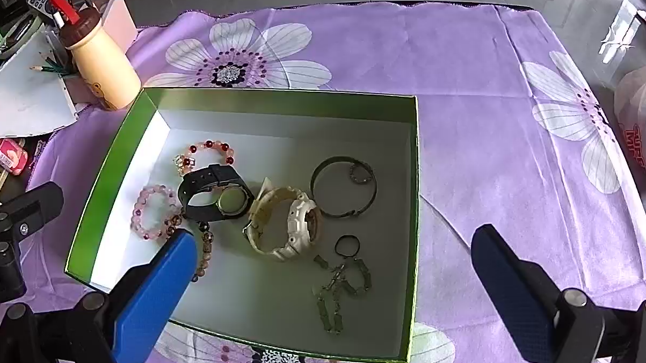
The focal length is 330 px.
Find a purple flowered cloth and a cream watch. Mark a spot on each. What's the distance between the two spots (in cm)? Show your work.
Purple flowered cloth: at (521, 153), depth ≈ 31.6 cm
Cream watch: at (303, 218), depth ≈ 24.9 cm
Gap in the image plane ≈ 22.9 cm
Depth gap = 31.6 - 24.9 = 6.7 cm
Total distance = sqrt(gap in the image plane^2 + depth gap^2) = sqrt(22.9^2 + 6.7^2) = 23.9 cm
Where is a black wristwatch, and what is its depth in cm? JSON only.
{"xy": [211, 177], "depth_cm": 25.3}
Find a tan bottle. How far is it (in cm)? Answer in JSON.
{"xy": [103, 66], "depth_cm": 34.0}
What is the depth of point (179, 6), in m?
1.394
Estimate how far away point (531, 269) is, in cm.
7.4
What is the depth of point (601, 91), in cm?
97.8
